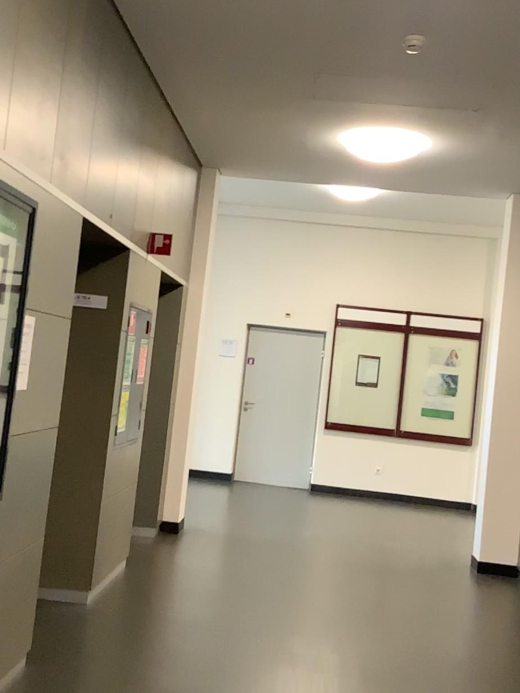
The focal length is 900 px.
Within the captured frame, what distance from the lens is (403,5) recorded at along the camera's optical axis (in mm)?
3890

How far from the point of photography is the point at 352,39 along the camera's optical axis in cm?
432

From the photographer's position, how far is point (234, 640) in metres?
4.76

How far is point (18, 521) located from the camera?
369cm

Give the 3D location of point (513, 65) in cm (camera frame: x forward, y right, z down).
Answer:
(444, 125, -139)

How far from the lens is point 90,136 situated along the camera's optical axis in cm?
420

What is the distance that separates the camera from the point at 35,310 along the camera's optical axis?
362 cm

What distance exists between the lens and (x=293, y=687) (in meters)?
4.18

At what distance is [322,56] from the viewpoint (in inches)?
181

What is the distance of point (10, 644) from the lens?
3.72 m

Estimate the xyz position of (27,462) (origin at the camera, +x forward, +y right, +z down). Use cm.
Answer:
(372, -96, 48)
